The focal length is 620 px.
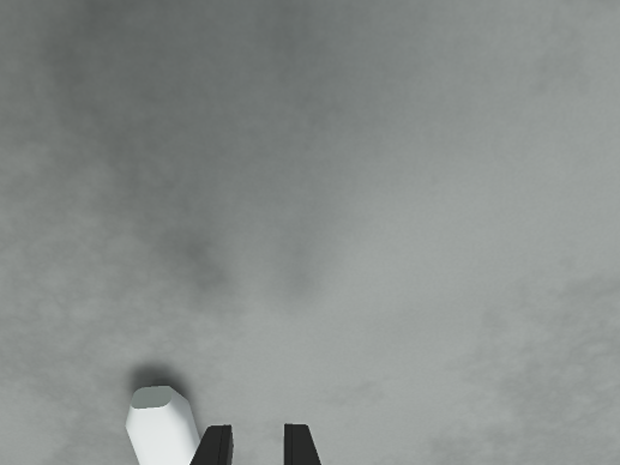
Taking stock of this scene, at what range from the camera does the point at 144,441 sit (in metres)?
0.145

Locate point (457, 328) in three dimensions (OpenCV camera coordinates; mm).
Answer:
(33, 22, 142)

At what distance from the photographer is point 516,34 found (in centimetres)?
10.7

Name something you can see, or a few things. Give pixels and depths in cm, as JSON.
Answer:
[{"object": "plug", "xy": [162, 438], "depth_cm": 14.5}]

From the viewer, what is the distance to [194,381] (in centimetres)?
14.9

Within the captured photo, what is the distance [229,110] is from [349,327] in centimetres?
5.8

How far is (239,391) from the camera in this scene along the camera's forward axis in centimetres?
15.2

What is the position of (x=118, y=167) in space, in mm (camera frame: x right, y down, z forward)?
(-37, -13, 118)

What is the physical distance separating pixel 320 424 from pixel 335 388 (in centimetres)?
1.3

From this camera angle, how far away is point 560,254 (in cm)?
13.2

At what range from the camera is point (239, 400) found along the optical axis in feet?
0.503

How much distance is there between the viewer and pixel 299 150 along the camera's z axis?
0.117 meters

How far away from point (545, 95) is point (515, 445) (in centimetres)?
9.6

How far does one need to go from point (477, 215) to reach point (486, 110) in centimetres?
2.2

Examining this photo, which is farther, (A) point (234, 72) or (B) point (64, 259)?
(B) point (64, 259)

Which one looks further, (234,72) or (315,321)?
(315,321)

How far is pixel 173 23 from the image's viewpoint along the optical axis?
0.104m
